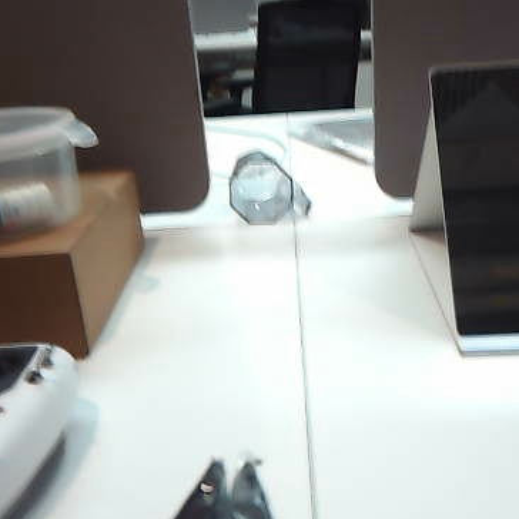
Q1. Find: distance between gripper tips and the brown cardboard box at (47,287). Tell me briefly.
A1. Around 45 cm, I'd say.

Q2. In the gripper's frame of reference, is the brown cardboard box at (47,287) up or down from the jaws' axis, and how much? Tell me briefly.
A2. It's 20 cm down.

